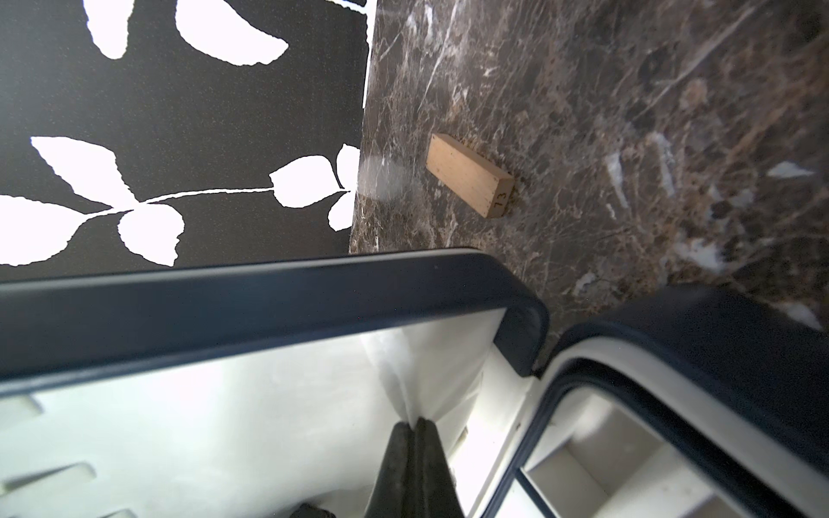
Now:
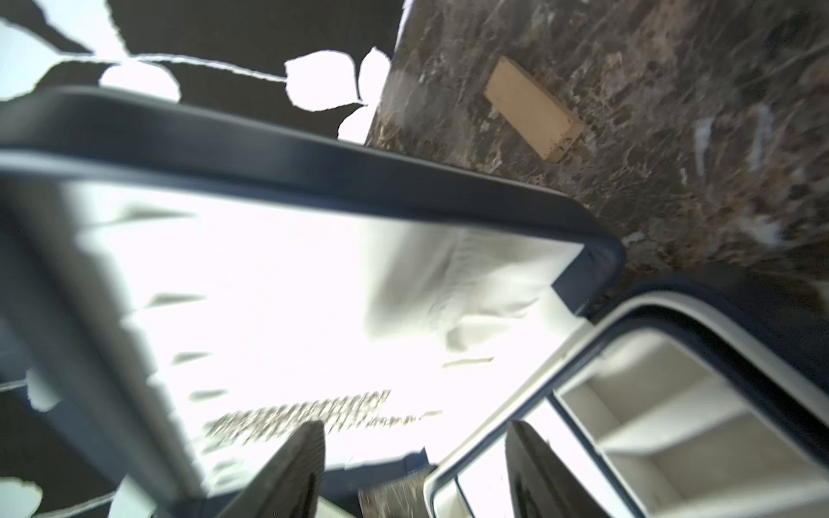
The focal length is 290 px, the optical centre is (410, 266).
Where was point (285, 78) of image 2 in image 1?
[272, 187]
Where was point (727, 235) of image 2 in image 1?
[670, 264]
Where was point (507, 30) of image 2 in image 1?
[436, 110]
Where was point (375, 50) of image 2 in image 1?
[346, 146]
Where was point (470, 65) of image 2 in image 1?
[416, 144]
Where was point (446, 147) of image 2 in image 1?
[412, 217]
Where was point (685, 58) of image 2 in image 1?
[578, 105]
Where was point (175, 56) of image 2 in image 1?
[176, 193]
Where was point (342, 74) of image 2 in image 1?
[321, 171]
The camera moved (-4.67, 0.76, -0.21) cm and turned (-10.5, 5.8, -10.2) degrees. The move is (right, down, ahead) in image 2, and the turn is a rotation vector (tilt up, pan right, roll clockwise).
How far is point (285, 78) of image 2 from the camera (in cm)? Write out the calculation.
Match in image 1: (272, 187)
Lens distortion: small, but non-square pixels can throw off triangulation
Estimated depth ≈ 33.0 cm
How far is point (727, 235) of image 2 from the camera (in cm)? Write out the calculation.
Match in image 1: (670, 264)
Lens distortion: small
Without the rotation = (670, 264) rotated by (10.5, -5.8, 10.2) degrees = (623, 253)
Shift in x = 623 - 727 = -104 px
Pixels from centre = 623 - 410 = 213 px
Depth = (focal length · move right - pixels from centre · move ahead) / shift = (290 · (-4.67) - 213 · (-0.21)) / (-104) = (-1354.3 - (-44.73)) / (-104) = -1309.57 / (-104) = 12.6 cm
